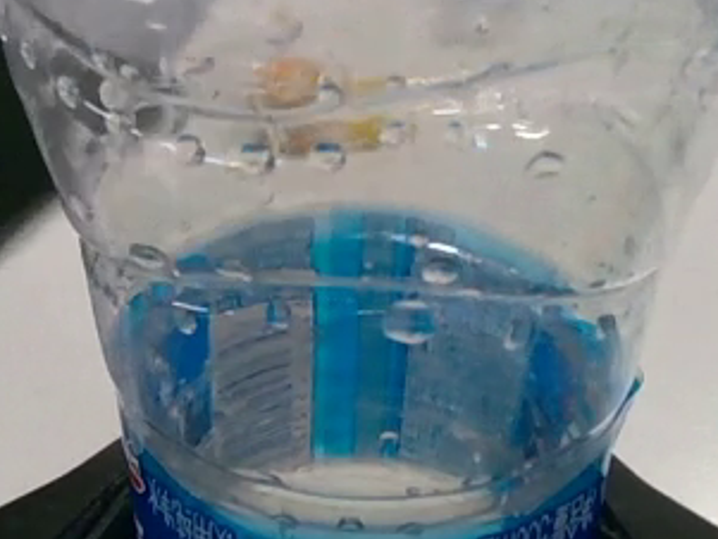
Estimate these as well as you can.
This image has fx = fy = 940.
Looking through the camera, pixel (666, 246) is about 0.498 metres away.
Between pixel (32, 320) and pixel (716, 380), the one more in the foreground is pixel (716, 380).
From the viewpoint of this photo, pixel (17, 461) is 0.637 metres away.
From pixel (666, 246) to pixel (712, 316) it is 0.051 metres.
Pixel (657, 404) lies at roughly 0.452 metres from the camera.
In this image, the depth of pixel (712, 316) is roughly 0.465 metres.
